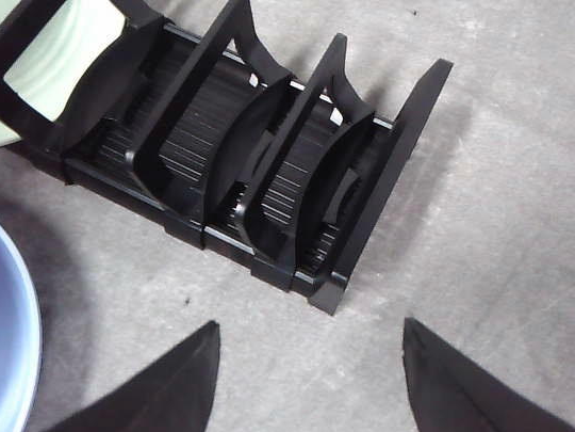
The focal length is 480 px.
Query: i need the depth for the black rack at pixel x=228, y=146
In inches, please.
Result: 10.2 inches.
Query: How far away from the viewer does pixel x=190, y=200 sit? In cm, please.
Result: 25.4 centimeters.
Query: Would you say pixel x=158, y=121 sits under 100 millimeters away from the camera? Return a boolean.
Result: False
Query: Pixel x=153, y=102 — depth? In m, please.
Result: 0.298 meters.
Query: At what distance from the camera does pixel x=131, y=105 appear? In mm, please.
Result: 292 millimeters.
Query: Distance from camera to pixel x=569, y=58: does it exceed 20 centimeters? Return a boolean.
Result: True
